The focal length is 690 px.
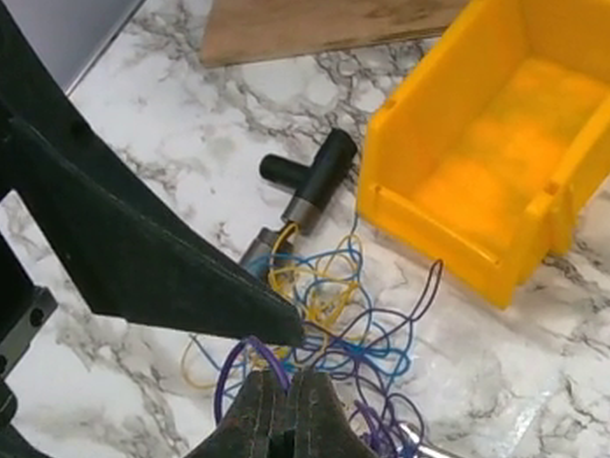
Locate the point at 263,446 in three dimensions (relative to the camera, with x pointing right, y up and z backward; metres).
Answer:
(-0.006, -0.031, -0.095)

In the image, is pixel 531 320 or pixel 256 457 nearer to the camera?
pixel 256 457

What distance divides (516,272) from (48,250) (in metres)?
0.40

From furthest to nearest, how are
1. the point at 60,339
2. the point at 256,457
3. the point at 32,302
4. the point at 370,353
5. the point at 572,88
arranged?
the point at 60,339, the point at 572,88, the point at 370,353, the point at 32,302, the point at 256,457

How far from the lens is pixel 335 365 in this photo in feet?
1.45

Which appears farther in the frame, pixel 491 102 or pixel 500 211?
pixel 491 102

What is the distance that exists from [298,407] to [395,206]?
323 millimetres

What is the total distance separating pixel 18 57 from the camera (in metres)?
0.18

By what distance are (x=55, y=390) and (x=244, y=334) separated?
1.250 ft

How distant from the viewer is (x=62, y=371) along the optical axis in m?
0.53

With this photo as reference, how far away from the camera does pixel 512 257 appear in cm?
36.8

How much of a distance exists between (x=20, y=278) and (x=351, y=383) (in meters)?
0.26

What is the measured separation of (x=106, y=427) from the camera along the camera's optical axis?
0.49 m

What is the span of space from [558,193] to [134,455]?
1.073ft

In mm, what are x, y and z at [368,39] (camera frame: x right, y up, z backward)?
(49, 144, -544)

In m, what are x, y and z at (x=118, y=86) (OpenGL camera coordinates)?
(-0.173, 0.130, -0.655)

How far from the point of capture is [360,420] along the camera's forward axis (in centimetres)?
41.7

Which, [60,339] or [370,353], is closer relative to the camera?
[370,353]

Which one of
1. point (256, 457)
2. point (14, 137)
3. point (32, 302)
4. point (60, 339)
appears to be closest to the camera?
point (256, 457)

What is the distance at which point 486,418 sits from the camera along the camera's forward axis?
388 mm

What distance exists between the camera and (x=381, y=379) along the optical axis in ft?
1.39

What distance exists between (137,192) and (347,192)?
319 millimetres

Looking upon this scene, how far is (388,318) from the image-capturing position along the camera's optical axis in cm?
44.1
